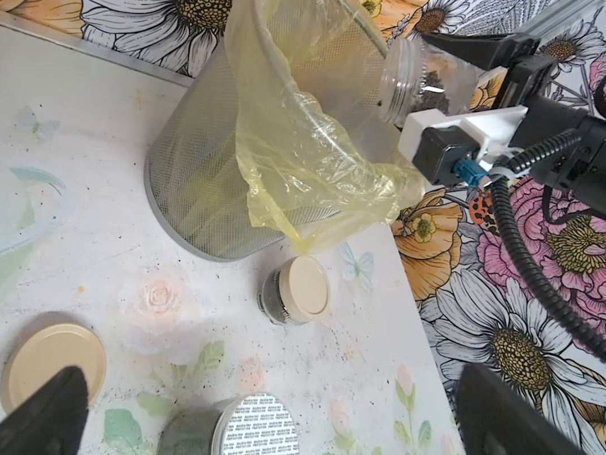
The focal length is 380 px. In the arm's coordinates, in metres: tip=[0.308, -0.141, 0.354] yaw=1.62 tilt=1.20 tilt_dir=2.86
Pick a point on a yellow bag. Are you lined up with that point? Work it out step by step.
Yellow bag: at (306, 138)
Where the gripper would land, going straight down: (10, 441)
Error right in the picture ≈ 0.098 m
Error up in the picture ≈ 0.183 m
Picture right, in the arm's axes = (cos(yaw), sin(yaw)) = (cos(1.62), sin(1.62)) = (-0.049, 0.999)
Picture up, in the arm's axes = (-sin(yaw), cos(yaw)) = (-0.999, -0.049)
Move = error right × picture right + error up × picture up = 0.098 × (-0.049, 0.999) + 0.183 × (-0.999, -0.049) = (-0.188, 0.089) m
Target = tip + move = (0.308, -0.141) + (-0.188, 0.089) = (0.120, -0.052) m
Length of the move = √((-0.188)² + 0.089²) = 0.208 m
Lined up (within 0.02 m)? 0.208 ≥ 0.02, so no
